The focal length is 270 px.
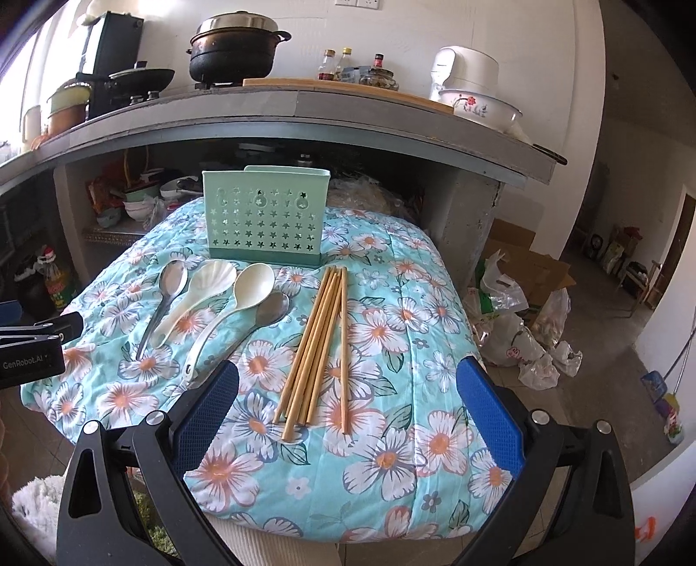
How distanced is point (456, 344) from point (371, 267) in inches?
6.95

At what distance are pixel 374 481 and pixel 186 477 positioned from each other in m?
0.145

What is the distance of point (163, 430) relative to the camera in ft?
0.194

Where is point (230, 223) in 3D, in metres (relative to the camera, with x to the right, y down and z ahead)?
(-0.170, -0.095, 0.363)

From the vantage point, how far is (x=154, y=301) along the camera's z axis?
0.958ft

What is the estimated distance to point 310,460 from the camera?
17.3 centimetres

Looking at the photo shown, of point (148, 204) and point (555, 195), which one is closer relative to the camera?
point (148, 204)

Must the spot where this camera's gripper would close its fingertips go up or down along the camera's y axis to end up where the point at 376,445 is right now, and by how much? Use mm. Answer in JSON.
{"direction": "down", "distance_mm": 94}

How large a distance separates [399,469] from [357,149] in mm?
1013

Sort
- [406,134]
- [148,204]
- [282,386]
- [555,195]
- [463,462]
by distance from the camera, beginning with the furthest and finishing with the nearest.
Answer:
[555,195]
[148,204]
[406,134]
[282,386]
[463,462]

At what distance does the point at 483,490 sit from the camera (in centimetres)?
15.6

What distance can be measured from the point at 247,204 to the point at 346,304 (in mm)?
198

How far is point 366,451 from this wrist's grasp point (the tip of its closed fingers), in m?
0.113

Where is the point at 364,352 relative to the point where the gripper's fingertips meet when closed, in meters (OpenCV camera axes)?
(0.019, 0.032, 0.146)

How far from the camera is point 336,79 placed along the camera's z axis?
0.764 meters

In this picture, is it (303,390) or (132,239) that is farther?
(132,239)

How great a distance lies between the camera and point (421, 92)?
826mm

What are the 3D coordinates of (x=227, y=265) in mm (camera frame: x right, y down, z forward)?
(-172, -32, 365)

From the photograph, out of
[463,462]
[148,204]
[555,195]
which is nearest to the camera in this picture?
[463,462]

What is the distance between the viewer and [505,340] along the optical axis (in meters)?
0.880

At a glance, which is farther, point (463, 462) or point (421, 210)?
point (421, 210)

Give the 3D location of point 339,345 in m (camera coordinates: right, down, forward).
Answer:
(-0.005, 0.062, 0.284)

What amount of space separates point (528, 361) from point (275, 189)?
109.8 centimetres

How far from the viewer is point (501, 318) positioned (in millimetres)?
870

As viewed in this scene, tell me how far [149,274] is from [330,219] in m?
0.377

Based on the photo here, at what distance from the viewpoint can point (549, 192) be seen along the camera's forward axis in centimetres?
101.7

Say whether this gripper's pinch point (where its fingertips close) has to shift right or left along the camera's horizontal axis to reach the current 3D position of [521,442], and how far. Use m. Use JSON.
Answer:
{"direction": "right", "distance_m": 0.050}
